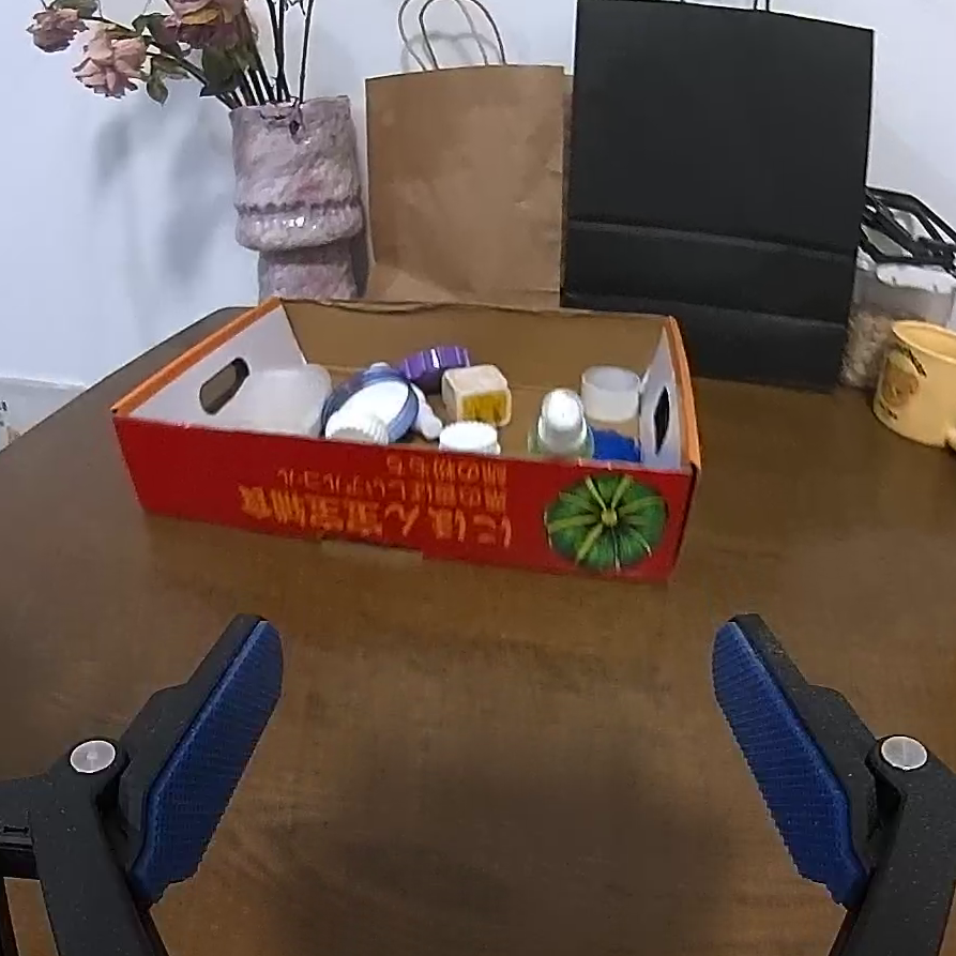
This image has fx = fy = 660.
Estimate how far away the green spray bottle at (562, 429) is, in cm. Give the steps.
Physical span ≈ 3.1 cm
Edges: (562, 389), (562, 457)
Span in the image = 457 - 389 = 68 px
Depth = focal length × physical span / span in the image = 660 × 3.1 / 68 = 30.1 cm
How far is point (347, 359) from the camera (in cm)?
54.7
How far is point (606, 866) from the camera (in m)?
0.193
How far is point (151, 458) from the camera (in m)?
0.346
